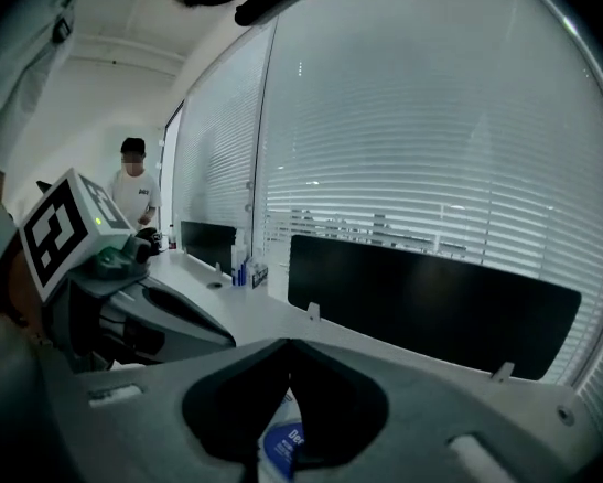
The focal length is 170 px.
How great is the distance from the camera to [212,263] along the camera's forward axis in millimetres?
807

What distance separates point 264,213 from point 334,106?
41.4 centimetres

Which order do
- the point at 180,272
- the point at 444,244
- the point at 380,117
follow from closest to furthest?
1. the point at 444,244
2. the point at 380,117
3. the point at 180,272

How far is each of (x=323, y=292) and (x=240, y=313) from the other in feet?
0.855

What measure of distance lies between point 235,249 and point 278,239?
19.1cm

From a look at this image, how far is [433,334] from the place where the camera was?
0.292 meters

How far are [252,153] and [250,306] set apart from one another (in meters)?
0.571

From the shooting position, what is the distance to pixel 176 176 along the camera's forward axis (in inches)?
45.88

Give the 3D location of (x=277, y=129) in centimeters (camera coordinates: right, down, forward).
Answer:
(-8.1, -40.1, 53.6)

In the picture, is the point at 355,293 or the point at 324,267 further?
the point at 324,267

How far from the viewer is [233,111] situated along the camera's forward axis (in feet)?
2.236

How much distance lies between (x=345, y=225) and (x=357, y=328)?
0.273 m

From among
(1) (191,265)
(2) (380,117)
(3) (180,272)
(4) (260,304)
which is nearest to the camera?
(2) (380,117)

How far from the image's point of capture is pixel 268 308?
51.4 centimetres

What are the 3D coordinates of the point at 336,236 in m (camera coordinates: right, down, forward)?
(0.093, -0.014, 0.436)

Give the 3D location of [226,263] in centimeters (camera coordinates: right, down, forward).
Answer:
(-34.8, 9.7, 72.4)

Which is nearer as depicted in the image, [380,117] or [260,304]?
[380,117]

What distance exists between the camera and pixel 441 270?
287 millimetres

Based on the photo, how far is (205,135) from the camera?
2.784 ft

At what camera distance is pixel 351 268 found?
0.400 m

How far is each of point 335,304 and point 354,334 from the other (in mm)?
102

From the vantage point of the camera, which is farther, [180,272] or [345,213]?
[180,272]

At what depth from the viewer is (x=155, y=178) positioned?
1637mm
